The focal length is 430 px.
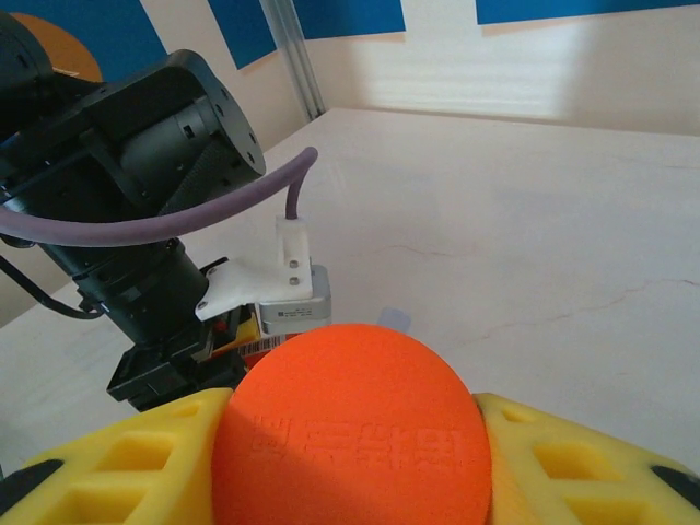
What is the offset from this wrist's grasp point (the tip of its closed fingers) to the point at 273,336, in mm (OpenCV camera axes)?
(-48, 13, 180)

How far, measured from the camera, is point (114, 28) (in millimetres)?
635

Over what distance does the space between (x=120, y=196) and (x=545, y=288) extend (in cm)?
32.9

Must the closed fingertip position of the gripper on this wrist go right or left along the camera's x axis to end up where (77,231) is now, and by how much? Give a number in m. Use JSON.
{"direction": "left", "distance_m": 0.101}

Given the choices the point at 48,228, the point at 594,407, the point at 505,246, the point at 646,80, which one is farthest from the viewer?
the point at 646,80

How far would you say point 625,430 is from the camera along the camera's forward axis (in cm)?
26.8

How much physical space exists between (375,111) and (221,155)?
66.7 centimetres

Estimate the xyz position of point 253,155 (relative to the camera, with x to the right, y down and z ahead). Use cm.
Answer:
(-4.9, -5.6, 22.3)

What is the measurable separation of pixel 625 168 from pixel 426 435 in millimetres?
500

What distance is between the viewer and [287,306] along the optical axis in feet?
0.802

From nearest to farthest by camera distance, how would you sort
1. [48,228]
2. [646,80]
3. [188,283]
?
[48,228]
[188,283]
[646,80]

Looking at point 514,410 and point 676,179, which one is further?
point 676,179

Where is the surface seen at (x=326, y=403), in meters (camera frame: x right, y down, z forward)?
(-0.004, 0.025, 0.076)

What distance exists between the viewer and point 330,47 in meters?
0.793

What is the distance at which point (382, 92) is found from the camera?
77.4 centimetres

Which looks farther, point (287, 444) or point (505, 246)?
point (505, 246)

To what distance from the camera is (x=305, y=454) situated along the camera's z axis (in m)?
0.071

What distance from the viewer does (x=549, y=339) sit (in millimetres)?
331

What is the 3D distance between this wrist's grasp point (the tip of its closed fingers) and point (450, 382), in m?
0.026

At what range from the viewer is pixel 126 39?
651 mm

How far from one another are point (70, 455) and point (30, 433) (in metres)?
0.462

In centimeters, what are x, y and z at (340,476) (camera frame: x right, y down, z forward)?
(-0.1, 3.0, 6.1)

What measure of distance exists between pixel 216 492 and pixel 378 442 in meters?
0.027

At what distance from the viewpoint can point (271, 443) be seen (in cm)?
7.2

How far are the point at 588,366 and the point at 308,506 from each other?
0.312 metres

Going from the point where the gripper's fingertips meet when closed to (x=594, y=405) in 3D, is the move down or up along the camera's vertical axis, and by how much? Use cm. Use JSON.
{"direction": "down", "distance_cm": 6.2}

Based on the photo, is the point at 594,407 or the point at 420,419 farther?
the point at 594,407
